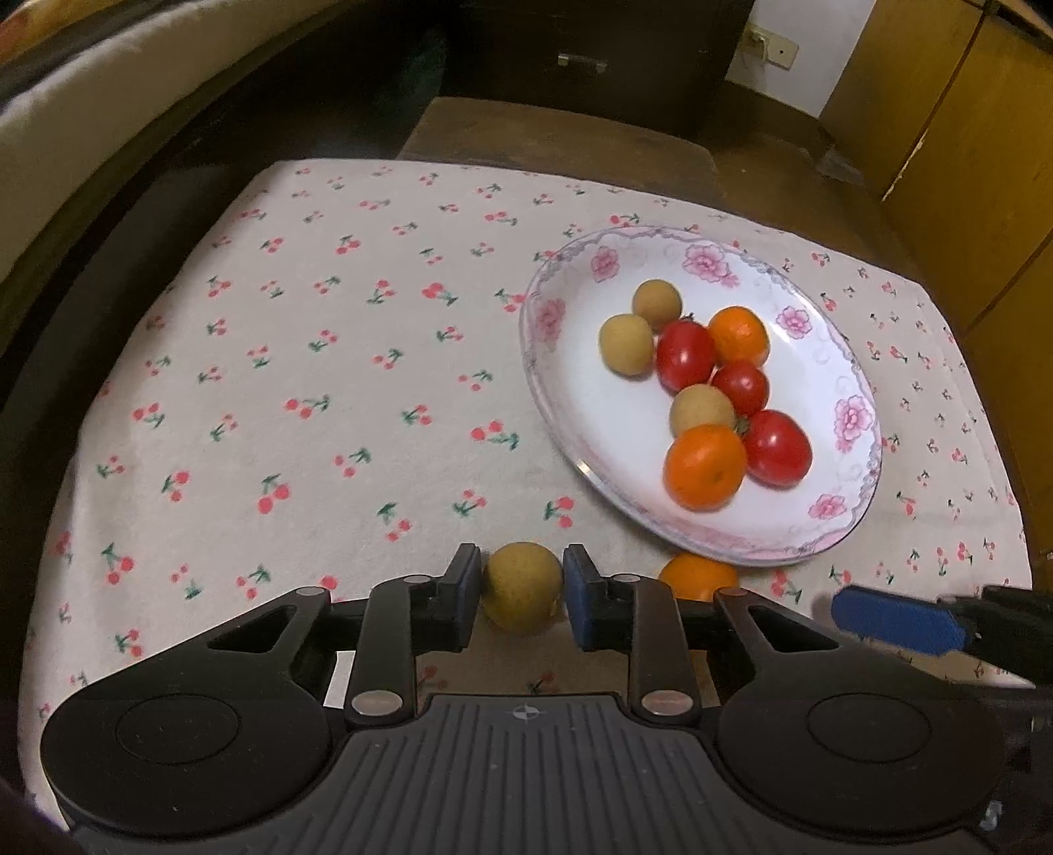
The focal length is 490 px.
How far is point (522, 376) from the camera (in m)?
0.228
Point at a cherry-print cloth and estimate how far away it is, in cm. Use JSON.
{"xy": [316, 411], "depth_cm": 20.1}
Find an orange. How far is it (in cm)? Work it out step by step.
Position in the image: (703, 470)
Edges: (705, 424), (705, 510)
Span in the image = 510 - 424 = 86 px
Actual span ≈ 3.4 cm
Distance from the camera = focal length × actual span / span in the image = 490 × 3.4 / 86 = 19.4 cm
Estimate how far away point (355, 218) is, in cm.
27.0
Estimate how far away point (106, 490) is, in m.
0.155
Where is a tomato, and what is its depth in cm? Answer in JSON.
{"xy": [776, 443], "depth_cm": 19.4}
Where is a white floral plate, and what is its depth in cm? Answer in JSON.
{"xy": [609, 423], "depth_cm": 21.3}
